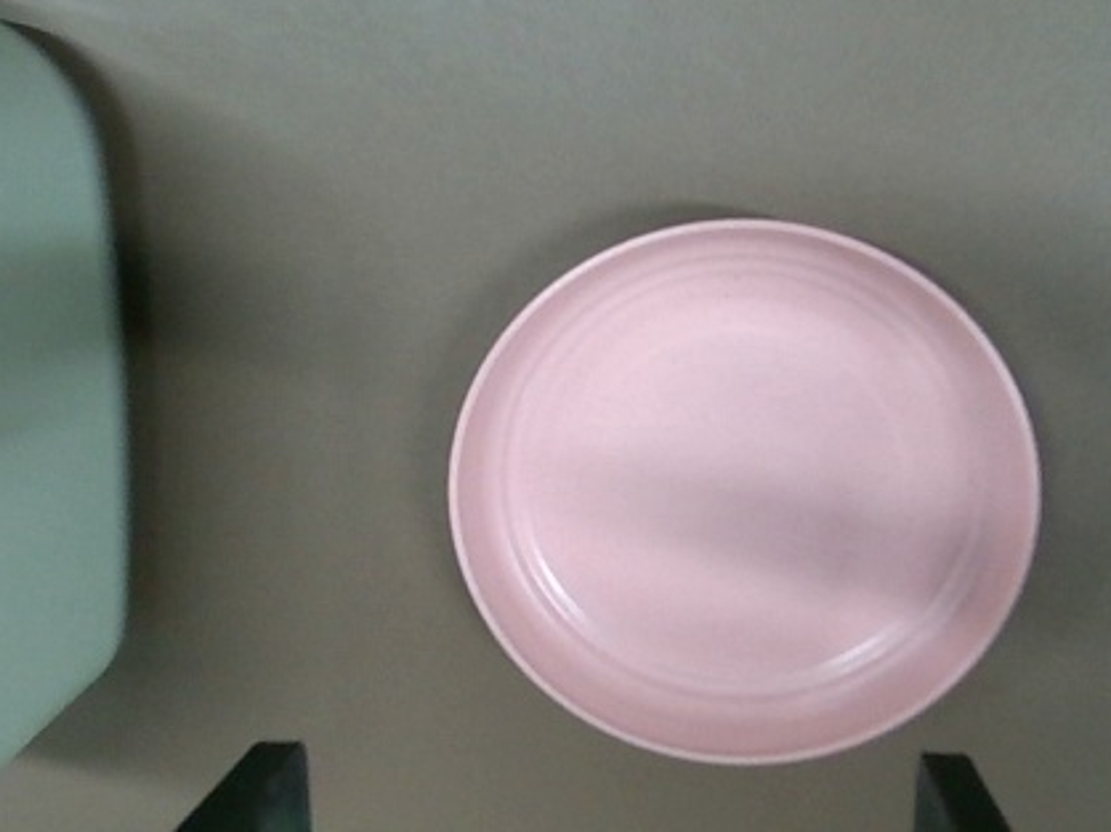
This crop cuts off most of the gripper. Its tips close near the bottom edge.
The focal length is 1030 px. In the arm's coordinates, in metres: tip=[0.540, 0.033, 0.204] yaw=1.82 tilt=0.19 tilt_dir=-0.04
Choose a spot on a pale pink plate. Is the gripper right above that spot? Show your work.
Pale pink plate: pixel (742, 458)
Going straight down, the gripper lands at: (680, 435)
Offset right in the image ≈ 0.022 m
Offset up in the image ≈ -0.009 m
Image right, in the arm's axes = (cos(yaw), sin(yaw)) = (cos(1.82), sin(1.82)) = (-0.247, 0.969)
Image up, in the arm's axes = (-sin(yaw), cos(yaw)) = (-0.969, -0.247)
Move = offset right × image right + offset up × image up = 0.022 × (-0.247, 0.969) + (-0.009) × (-0.969, -0.247) = (0.003, 0.024) m
Target = tip + move = (0.540, 0.033) + (0.003, 0.024) = (0.543, 0.057) m
Length of the move = √(0.003² + 0.024²) = 0.024 m
Lined up (within 0.02 m)? 0.024 ≥ 0.02, so no
